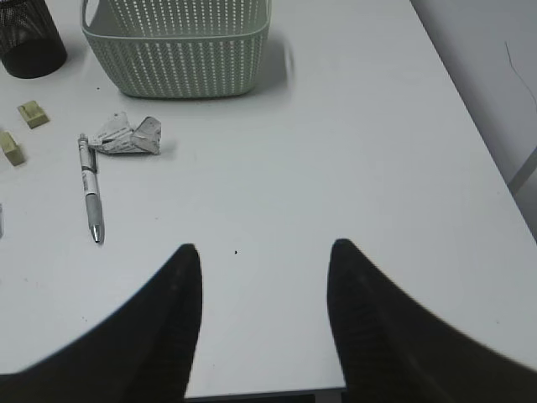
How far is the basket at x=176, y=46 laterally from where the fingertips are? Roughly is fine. left 9 cm
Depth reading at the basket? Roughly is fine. 43 cm
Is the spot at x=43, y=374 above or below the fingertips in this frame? below
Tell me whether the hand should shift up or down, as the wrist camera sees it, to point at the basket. up
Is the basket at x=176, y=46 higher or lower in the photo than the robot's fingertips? higher
